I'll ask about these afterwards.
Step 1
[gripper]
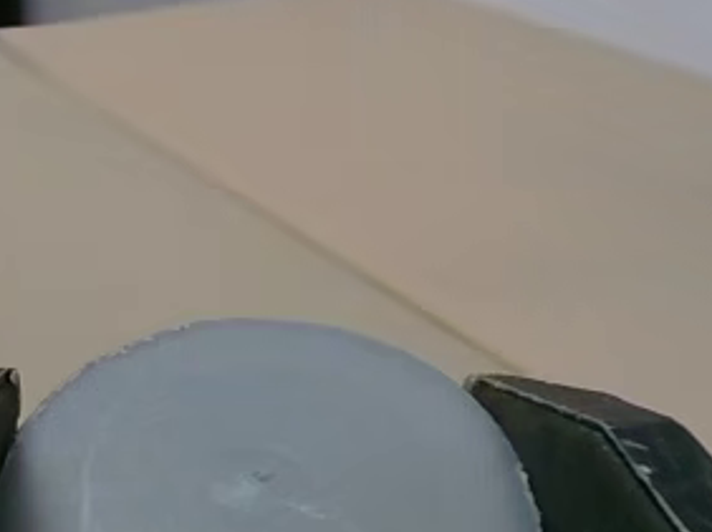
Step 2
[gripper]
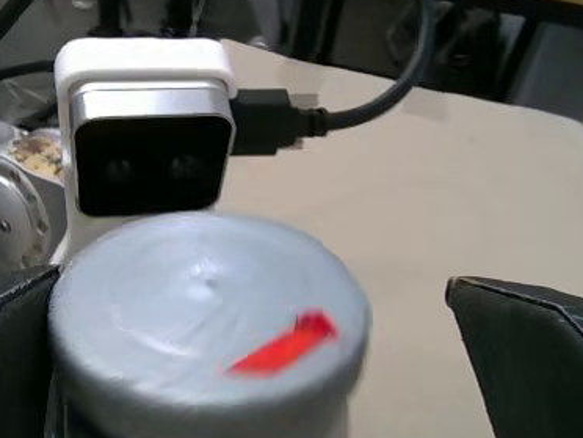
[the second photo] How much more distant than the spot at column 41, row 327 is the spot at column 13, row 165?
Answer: The front-to-back separation from the spot at column 41, row 327 back to the spot at column 13, row 165 is 173 millimeters.
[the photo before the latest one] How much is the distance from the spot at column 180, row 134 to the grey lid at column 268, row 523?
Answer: Straight-line distance, the spot at column 180, row 134 to the grey lid at column 268, row 523: 488 millimeters.
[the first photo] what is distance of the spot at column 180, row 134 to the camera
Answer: From the lens, the spot at column 180, row 134 is about 550 millimeters away.
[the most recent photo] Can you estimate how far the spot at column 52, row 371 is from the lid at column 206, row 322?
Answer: The segment joining the lid at column 206, row 322 and the spot at column 52, row 371 has a length of 24 millimeters.
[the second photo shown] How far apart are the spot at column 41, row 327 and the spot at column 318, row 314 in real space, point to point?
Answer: The 3D distance between the spot at column 41, row 327 and the spot at column 318, row 314 comes to 39 millimeters.
